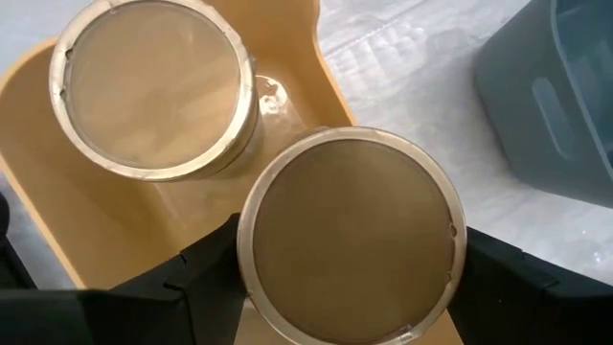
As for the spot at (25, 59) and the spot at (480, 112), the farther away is the spot at (480, 112).
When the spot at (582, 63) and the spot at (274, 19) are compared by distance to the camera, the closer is the spot at (274, 19).
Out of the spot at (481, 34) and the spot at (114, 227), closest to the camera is the spot at (114, 227).
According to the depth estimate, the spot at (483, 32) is 22.7 cm from the camera.
